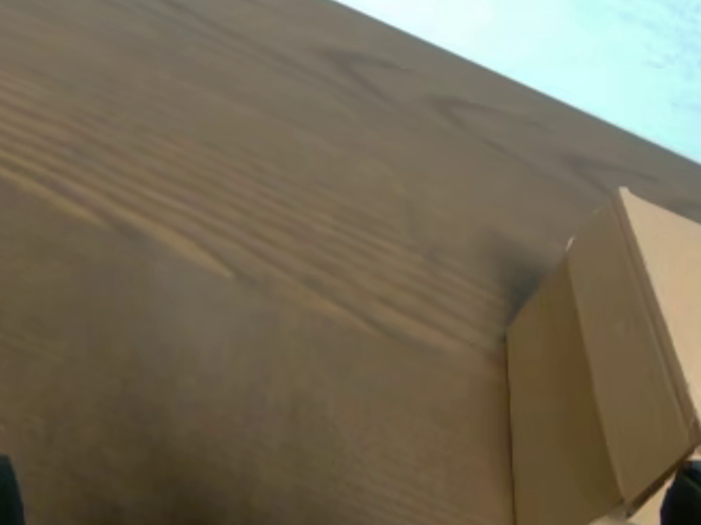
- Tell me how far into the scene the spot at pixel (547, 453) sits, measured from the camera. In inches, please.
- 11.0 in.
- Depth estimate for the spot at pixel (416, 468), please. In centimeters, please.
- 28.6 cm.
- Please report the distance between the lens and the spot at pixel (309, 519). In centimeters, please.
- 25.2 cm.
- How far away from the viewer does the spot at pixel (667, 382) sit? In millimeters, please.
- 222 mm.
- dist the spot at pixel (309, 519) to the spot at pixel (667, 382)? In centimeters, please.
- 13.1 cm.
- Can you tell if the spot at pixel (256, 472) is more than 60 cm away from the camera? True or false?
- False.
